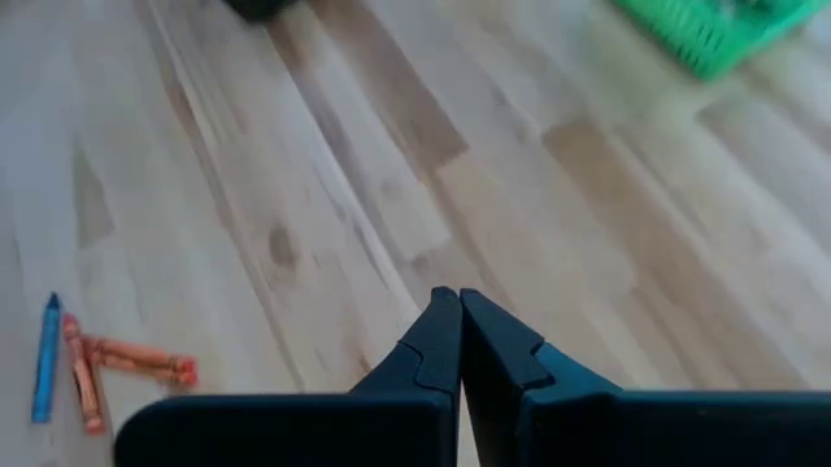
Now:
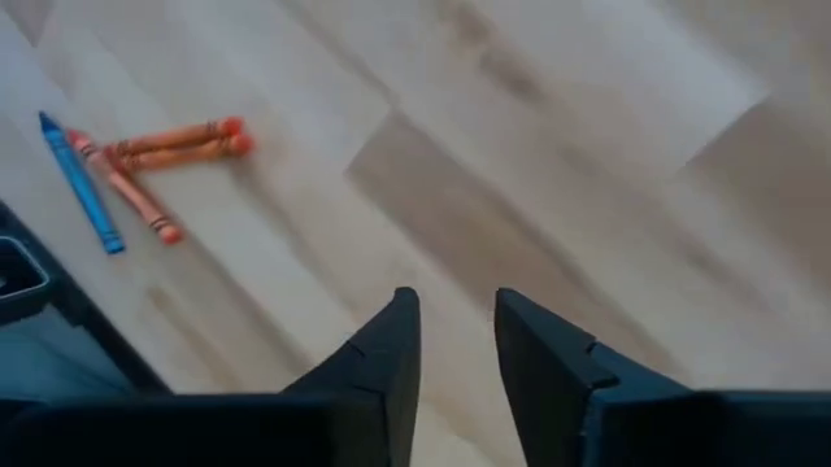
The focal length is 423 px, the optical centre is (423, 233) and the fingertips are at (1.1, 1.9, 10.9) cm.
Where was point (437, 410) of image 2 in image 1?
out of view
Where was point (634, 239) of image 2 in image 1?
out of view
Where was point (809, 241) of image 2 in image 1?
out of view
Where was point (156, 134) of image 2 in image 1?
[131, 345]
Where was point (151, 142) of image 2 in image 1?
[123, 350]
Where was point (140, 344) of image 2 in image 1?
out of view
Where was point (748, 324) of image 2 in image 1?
out of view
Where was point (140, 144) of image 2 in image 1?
[115, 348]
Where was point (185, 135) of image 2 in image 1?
[151, 357]
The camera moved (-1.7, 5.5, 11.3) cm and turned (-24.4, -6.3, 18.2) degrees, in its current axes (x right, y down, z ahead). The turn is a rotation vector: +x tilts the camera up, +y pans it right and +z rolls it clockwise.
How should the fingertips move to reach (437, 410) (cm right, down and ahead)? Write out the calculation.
Same point in image 1: out of view, so can't triangulate
Estimated depth ~ 20.7 cm
Right of the camera = (x - centre x) * depth / focal length = (437 - 423) * 20.7 / 423 = 0.7 cm
Down from the camera = (y - centre y) * depth / focal length = (410 - 233) * 20.7 / 423 = 8.7 cm
From the fingertips = (right, down, depth) - fingertips = (0.7, 8.7, 20.7) - (1.1, 1.9, 10.9) = (-0.4, 6.8, 9.8) cm
Would closing now pinch that exact spot? no
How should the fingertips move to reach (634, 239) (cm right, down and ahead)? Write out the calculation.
Same point in image 1: out of view, so can't triangulate
Estimated depth ~ 16.7 cm
Right of the camera = (x - centre x) * depth / focal length = (634 - 423) * 16.7 / 423 = 8.3 cm
Down from the camera = (y - centre y) * depth / focal length = (239 - 233) * 16.7 / 423 = 0.2 cm
From the fingertips = (right, down, depth) - fingertips = (8.3, 0.2, 16.7) - (1.1, 1.9, 10.9) = (7.2, -1.7, 5.8) cm
Would closing now pinch that exact spot? no
